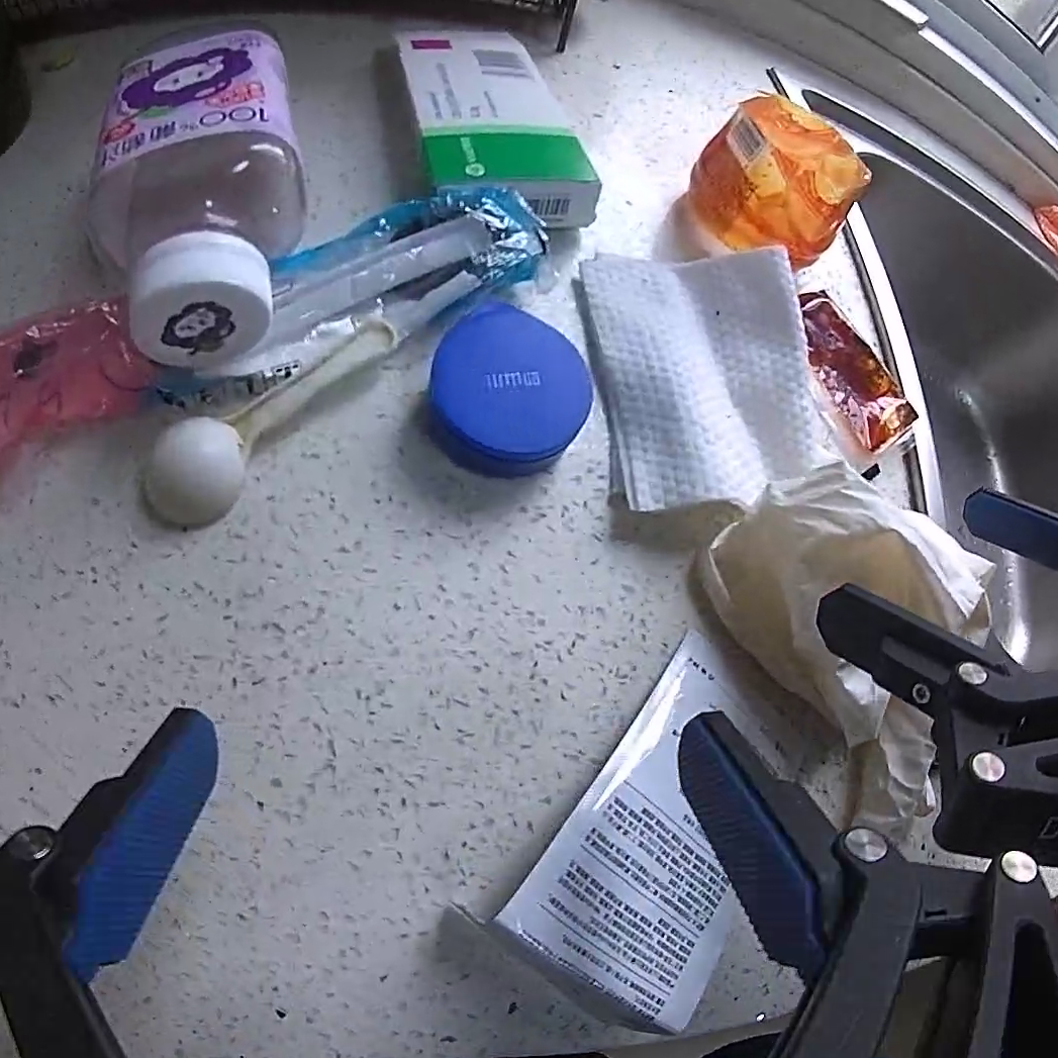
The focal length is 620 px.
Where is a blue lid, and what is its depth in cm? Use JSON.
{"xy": [510, 389], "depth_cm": 15.5}
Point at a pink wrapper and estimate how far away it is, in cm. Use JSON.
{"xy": [20, 384], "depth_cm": 14.1}
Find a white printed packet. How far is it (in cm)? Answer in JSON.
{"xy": [637, 874], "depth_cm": 12.4}
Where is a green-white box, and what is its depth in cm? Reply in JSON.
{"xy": [495, 126], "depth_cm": 17.6}
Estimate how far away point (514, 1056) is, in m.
0.13
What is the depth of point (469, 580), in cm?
16.0
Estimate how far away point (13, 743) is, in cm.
13.3
